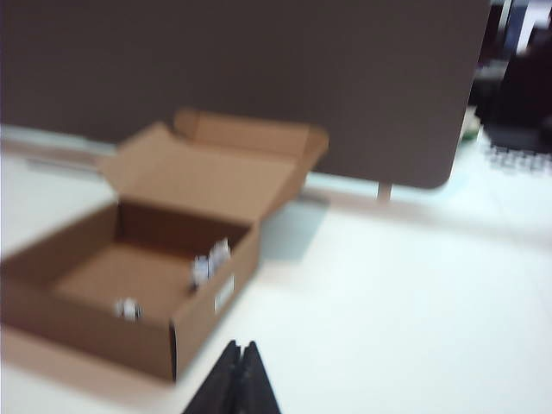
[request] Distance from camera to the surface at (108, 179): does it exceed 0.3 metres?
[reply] Yes.
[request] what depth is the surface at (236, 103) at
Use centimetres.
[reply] 73.8 centimetres.
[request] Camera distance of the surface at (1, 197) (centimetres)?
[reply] 62.6 centimetres.
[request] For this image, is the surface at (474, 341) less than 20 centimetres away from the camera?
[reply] No.
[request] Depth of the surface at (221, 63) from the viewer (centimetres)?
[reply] 71.4 centimetres.
